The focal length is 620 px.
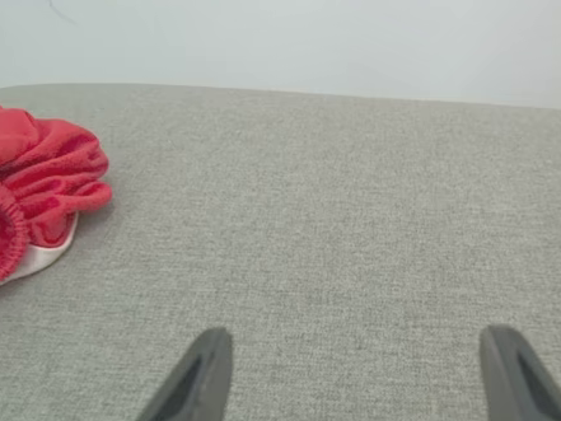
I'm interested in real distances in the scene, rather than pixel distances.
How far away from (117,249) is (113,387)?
79 mm

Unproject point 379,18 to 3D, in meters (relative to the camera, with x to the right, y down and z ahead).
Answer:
(0.092, -0.173, 0.595)

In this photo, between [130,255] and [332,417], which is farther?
[130,255]

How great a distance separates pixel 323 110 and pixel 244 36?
238mm

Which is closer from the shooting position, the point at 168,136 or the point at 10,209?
the point at 10,209

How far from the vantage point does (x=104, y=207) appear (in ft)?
1.00

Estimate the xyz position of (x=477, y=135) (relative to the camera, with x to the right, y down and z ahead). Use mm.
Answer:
(117, -44, 368)

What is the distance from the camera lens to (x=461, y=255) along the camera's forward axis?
25.5 centimetres

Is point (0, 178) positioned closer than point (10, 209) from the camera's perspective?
No

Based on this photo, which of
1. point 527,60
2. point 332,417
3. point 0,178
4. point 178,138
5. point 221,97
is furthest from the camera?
point 527,60

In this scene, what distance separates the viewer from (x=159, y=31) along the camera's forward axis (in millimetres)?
633

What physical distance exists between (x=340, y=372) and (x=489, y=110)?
0.27 m

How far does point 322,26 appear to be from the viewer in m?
0.61

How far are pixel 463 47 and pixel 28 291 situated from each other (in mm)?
472

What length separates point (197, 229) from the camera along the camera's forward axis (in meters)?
0.28

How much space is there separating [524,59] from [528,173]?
1.023 feet

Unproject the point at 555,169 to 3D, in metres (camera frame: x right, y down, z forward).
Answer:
(0.146, -0.022, 0.323)

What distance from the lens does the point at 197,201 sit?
30.5cm

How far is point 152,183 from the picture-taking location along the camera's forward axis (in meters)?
0.32

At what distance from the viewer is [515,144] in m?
0.36

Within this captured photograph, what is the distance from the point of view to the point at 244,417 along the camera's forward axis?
0.19 metres

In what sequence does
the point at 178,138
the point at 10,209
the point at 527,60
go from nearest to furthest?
the point at 10,209 → the point at 178,138 → the point at 527,60

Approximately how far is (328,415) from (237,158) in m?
0.19
